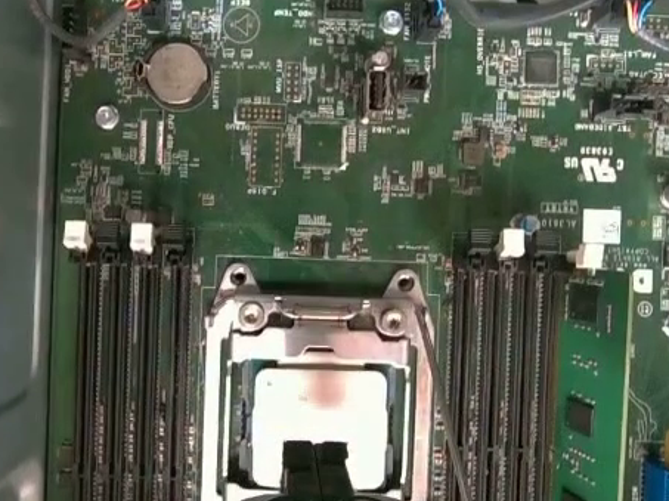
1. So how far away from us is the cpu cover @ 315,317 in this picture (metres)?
0.19 m
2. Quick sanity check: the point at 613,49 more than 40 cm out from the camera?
no
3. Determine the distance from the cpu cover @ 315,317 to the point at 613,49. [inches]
5 in
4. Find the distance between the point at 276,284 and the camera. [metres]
0.20 m
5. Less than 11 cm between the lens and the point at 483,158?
no
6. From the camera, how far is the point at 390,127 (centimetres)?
20 cm
